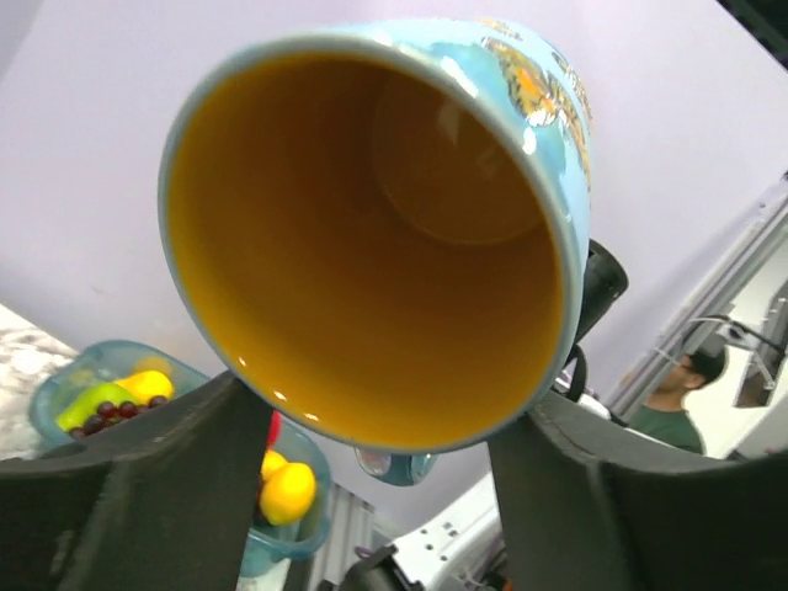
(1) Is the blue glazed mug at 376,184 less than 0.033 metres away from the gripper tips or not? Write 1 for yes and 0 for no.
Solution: 0
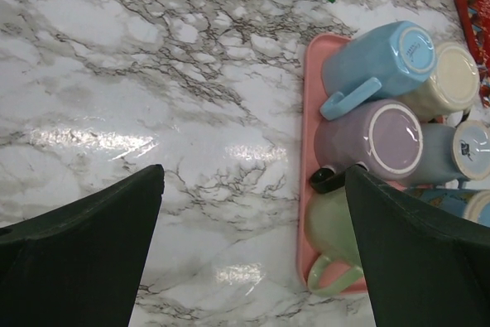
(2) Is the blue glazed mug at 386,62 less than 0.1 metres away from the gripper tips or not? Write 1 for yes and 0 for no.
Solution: 0
